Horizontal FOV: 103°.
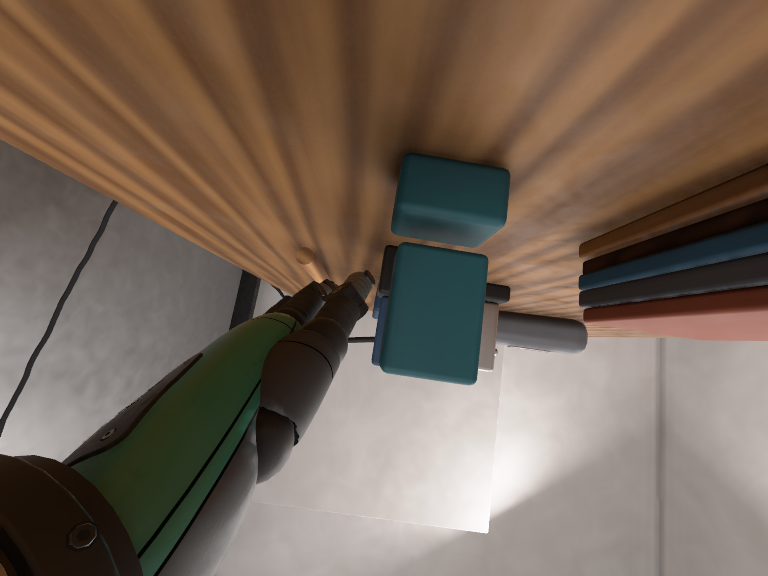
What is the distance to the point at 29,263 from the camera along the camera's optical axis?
70.7 centimetres

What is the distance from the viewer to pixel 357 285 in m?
0.164

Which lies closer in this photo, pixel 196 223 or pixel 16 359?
pixel 196 223

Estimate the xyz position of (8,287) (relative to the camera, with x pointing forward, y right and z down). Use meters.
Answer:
(0.674, -0.827, -0.001)

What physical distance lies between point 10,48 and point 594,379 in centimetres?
302.2

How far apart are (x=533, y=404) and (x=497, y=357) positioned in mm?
602

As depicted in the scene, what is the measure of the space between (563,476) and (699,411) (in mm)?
1022

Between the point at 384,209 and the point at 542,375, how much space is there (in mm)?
2581

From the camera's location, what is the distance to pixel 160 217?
1.197 ft

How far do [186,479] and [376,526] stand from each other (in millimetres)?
2662

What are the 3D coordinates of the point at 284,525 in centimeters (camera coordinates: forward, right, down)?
(212.7, -69.2, 165.1)

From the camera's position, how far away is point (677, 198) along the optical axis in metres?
0.171

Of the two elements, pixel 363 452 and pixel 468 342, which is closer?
pixel 468 342

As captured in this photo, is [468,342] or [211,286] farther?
[211,286]

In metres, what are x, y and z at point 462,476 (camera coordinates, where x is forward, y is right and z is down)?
(1.977, 0.507, 1.218)

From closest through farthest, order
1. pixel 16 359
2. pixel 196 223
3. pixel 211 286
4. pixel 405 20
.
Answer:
pixel 405 20
pixel 196 223
pixel 16 359
pixel 211 286

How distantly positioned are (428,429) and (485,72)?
2.165m

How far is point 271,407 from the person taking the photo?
0.089 metres

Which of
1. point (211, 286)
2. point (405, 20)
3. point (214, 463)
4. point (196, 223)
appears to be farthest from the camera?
point (211, 286)

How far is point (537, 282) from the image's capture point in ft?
1.307

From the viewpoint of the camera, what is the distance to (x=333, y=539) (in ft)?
6.988

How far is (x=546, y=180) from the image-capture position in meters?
0.173

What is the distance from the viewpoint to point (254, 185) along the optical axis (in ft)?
0.780
